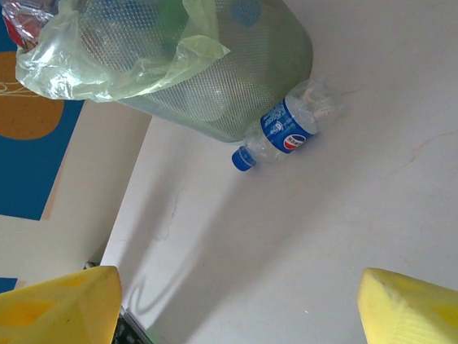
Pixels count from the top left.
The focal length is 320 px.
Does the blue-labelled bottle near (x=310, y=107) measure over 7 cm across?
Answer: Nope.
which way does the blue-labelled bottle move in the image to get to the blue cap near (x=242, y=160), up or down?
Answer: Down.
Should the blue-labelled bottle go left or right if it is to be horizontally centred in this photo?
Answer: Left.
